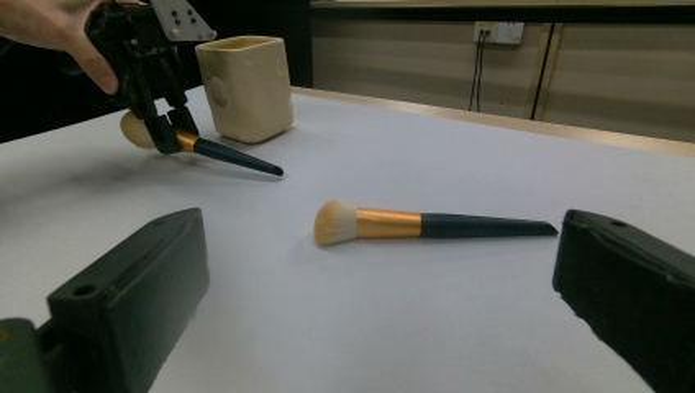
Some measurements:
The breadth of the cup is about 0.094 metres.
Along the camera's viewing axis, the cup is 0.383 metres out.
